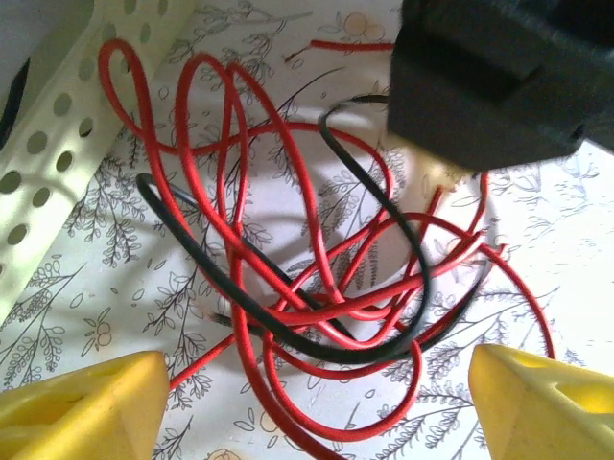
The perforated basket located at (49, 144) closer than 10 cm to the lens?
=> no
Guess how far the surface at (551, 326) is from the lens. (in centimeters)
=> around 15.1 cm
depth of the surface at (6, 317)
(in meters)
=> around 0.142 m
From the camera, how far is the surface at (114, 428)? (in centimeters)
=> around 7.2 cm
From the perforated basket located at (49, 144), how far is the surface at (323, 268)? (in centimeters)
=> around 9.9 cm
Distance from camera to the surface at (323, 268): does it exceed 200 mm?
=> no
